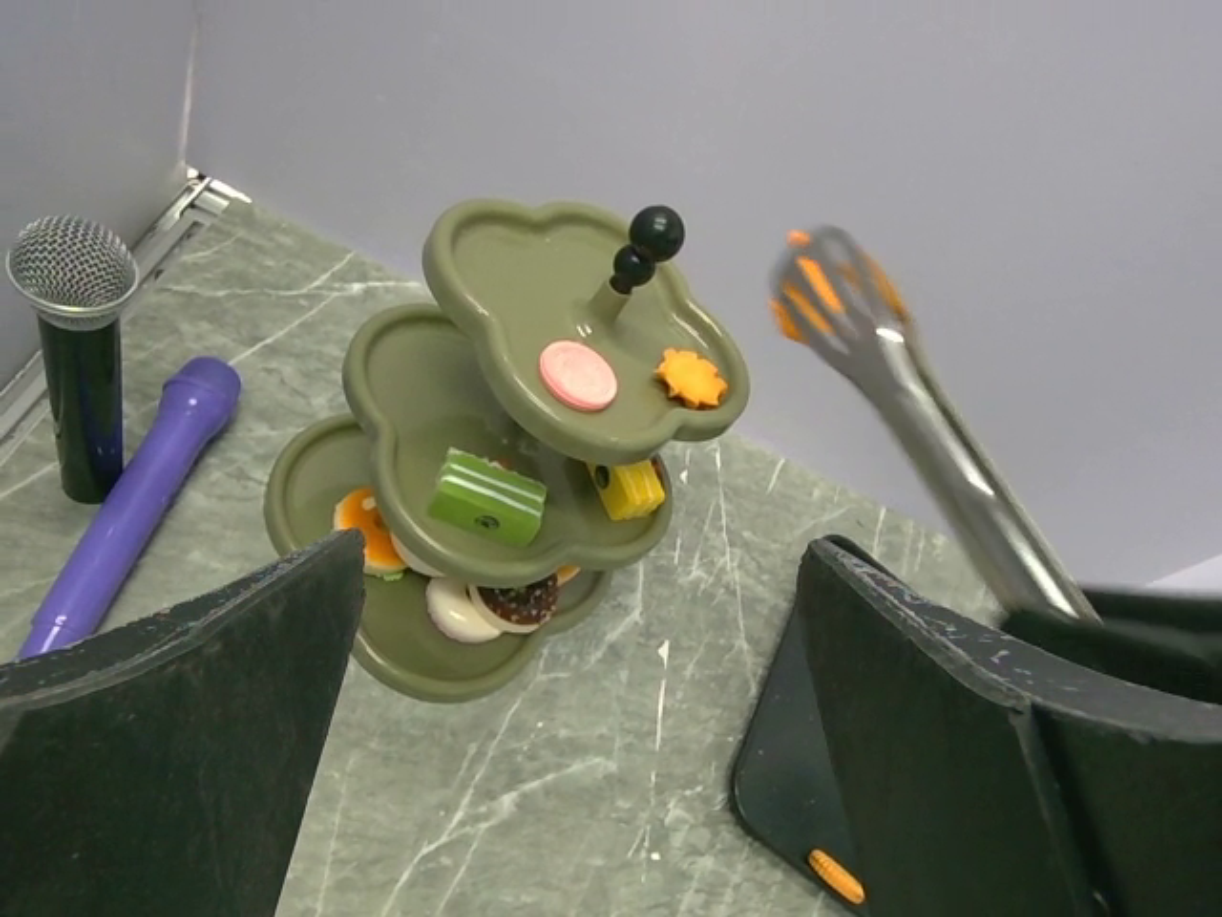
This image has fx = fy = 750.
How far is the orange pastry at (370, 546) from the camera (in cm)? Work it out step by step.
Actual size ≈ 6.7 cm
Edges: (345, 494), (385, 577)
Apparent size = √((385 - 345)² + (577 - 494)²) = 92 px
Depth = focal length · actual size / apparent size = 750 · 6.7 / 92 = 54.6 cm
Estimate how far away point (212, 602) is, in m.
0.104
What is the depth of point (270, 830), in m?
0.109
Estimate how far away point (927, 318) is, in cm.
70.1
